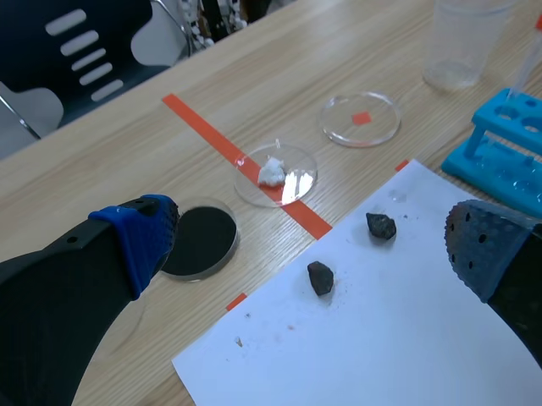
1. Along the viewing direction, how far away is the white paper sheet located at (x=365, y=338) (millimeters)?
About 256 millimeters
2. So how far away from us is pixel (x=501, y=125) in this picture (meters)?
About 0.266 meters
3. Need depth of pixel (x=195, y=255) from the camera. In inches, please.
About 12.4 inches
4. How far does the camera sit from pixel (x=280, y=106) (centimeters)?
About 43.5 centimeters
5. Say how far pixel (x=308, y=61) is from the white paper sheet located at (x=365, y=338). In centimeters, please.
About 39.3 centimeters
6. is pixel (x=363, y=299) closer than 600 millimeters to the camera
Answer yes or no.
Yes
